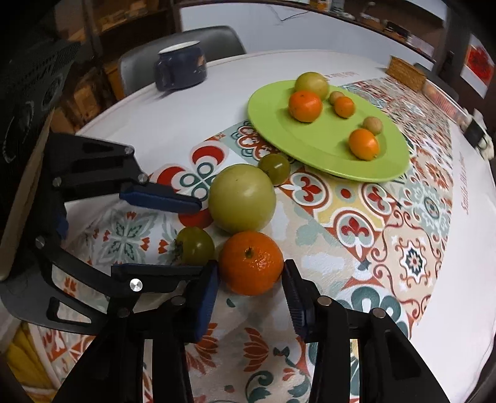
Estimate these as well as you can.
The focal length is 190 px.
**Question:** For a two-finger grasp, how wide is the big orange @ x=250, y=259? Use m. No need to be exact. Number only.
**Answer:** 0.04

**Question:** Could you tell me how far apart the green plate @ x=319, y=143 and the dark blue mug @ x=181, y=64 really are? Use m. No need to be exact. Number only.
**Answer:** 0.26

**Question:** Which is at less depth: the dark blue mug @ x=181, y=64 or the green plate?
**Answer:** green plate

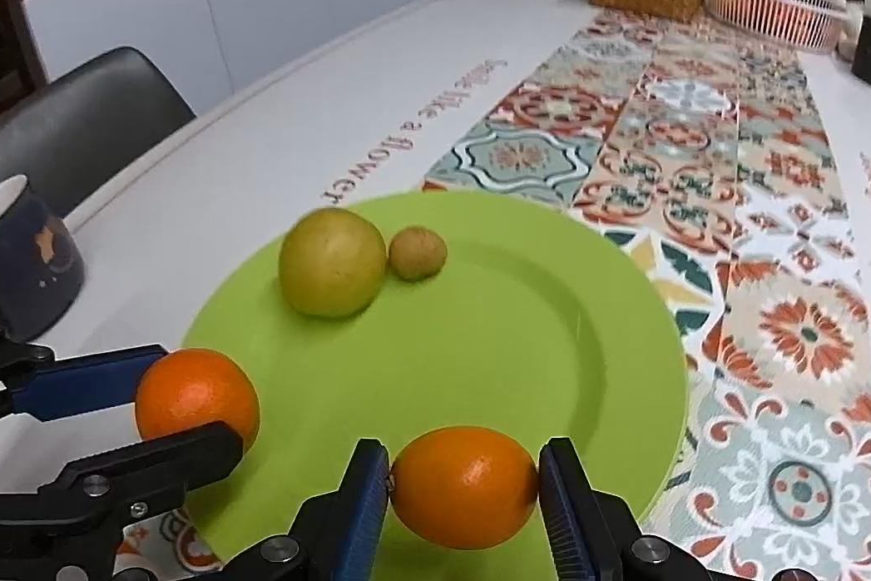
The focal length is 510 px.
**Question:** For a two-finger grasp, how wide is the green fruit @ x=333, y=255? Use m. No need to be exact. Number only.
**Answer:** 0.05

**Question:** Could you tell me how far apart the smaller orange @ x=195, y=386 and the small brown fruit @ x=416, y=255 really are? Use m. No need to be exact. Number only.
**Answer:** 0.13

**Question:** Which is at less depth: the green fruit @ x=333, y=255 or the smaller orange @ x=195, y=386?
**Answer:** smaller orange

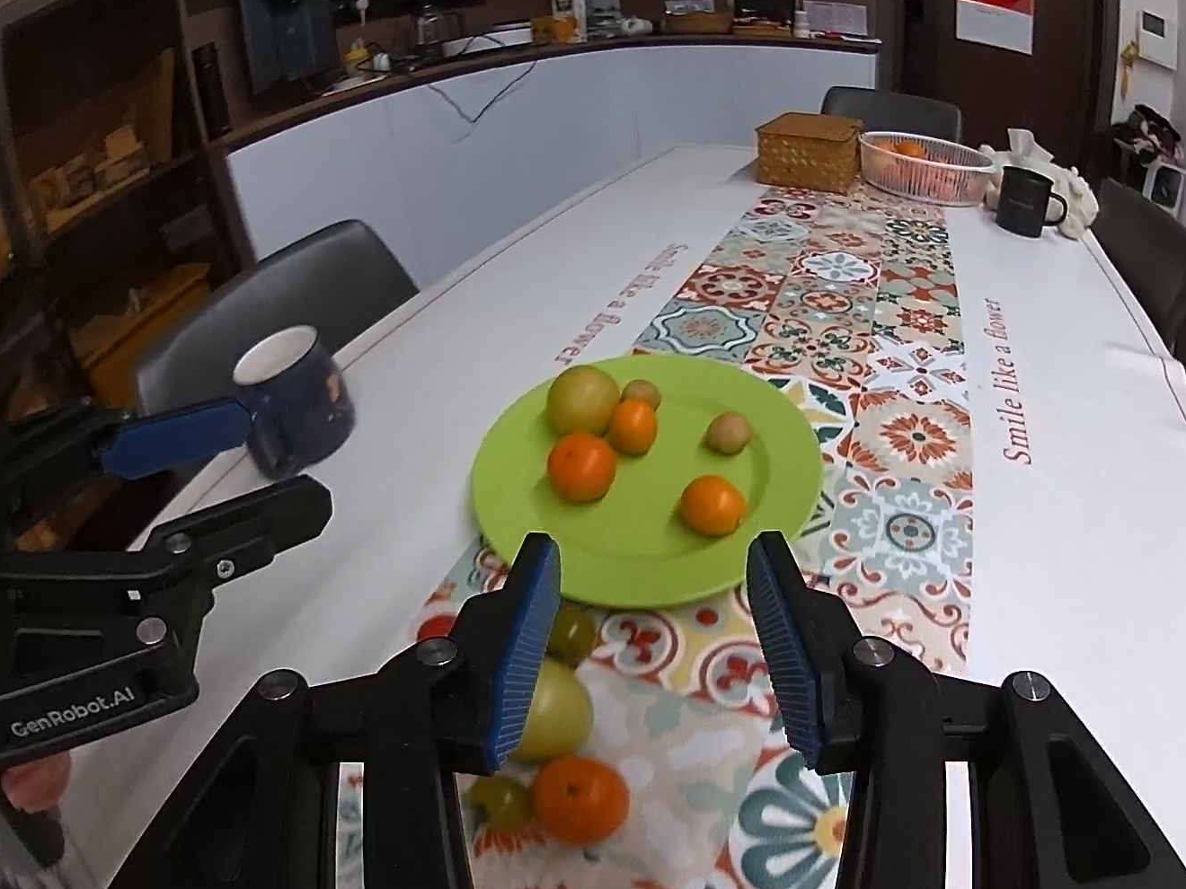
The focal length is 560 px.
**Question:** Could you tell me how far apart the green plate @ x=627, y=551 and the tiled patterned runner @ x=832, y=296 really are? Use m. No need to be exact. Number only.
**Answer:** 0.36

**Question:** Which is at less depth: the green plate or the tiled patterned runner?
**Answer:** green plate

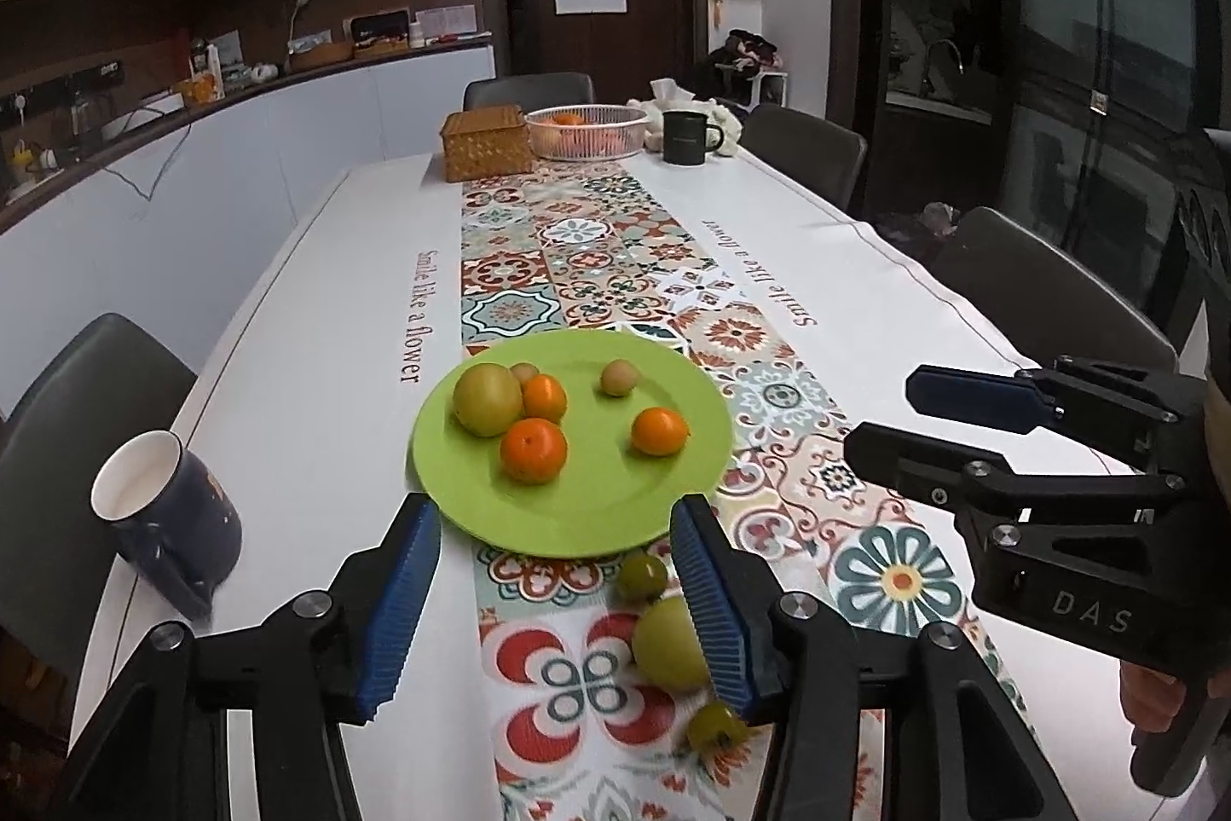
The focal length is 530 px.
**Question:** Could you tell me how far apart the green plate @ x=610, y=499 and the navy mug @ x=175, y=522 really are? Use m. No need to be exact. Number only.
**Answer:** 0.27

